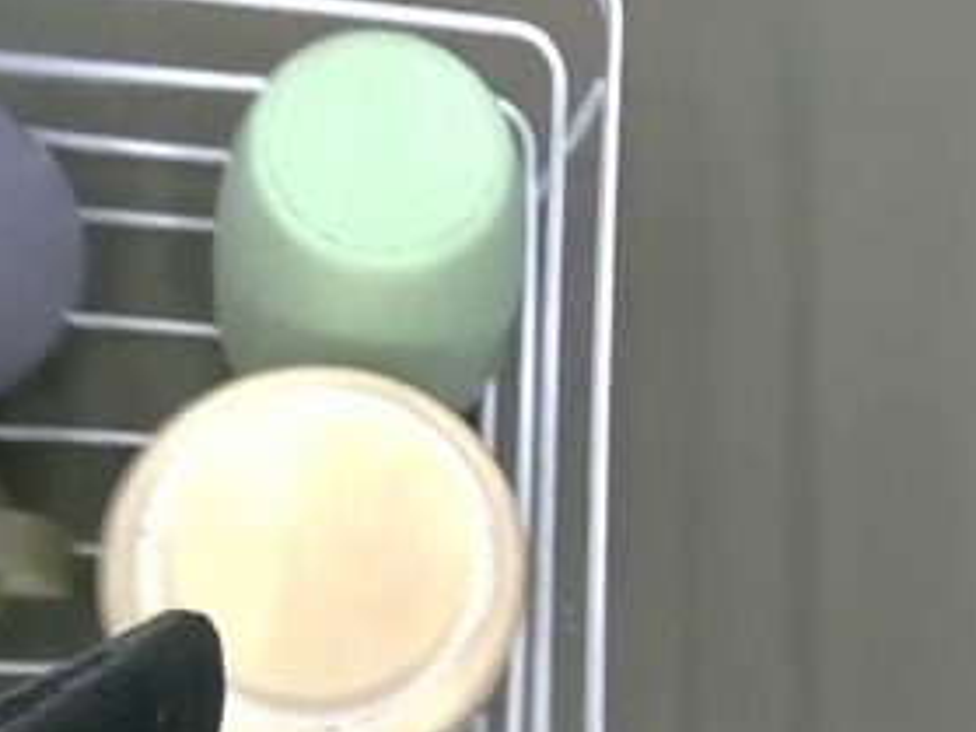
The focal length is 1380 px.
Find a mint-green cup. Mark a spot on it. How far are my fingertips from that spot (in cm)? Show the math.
Where the fingertips would meet: pixel (626, 639), depth ≈ 14.9 cm
Mint-green cup: pixel (376, 194), depth ≈ 27.0 cm
Ahead = object depth - fingertip depth = 27.0 - 14.9 = 12.1 cm
Right of the fingertips ≈ -5.2 cm
Down from the fingertips ≈ -7.1 cm
Straight-line distance = sqrt(ahead^2 + right^2 + down^2) = sqrt(12.1^2 + (-5.2)^2 + (-7.1)^2) = 15.0 cm
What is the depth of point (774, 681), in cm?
38.5
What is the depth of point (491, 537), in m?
0.28
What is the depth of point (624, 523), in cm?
38.7
